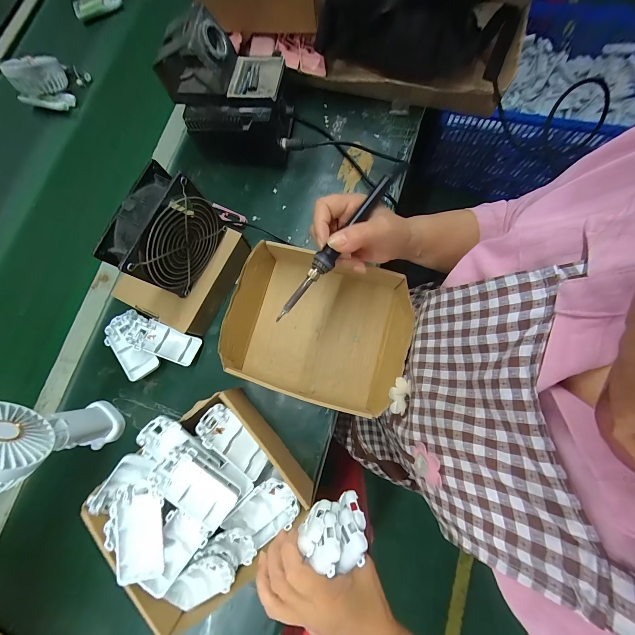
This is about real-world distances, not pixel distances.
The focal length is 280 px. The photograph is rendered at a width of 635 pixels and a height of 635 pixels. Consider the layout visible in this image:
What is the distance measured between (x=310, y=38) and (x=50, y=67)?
475 mm

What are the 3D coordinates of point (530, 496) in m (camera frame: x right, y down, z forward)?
(0.141, 0.119, 0.183)

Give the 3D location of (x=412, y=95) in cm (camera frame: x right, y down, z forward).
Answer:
(15.6, -36.2, 45.1)

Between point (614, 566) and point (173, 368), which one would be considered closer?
point (614, 566)

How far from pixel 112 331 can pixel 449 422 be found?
45.9 cm

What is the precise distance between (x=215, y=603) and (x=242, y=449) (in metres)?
0.155

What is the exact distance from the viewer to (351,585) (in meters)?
0.279

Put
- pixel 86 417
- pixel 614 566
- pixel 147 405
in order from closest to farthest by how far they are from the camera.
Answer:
pixel 614 566 → pixel 86 417 → pixel 147 405

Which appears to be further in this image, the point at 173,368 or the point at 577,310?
the point at 173,368

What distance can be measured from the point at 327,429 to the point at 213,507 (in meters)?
0.163

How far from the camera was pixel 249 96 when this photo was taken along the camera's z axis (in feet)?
1.260

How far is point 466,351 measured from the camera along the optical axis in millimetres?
253

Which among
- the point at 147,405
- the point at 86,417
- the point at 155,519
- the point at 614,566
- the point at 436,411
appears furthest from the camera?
the point at 147,405

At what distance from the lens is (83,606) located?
1.316ft

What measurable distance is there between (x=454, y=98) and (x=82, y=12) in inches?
30.76

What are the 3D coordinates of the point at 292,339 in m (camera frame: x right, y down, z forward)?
(-0.038, 0.034, 0.419)

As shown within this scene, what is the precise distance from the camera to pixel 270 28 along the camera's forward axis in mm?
510

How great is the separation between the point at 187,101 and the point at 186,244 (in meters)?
0.244

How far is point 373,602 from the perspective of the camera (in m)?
0.276

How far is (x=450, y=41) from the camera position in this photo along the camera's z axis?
0.517m

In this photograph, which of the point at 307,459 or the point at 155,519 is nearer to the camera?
the point at 155,519

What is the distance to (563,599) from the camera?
0.160m

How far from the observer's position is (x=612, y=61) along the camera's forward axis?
0.903m
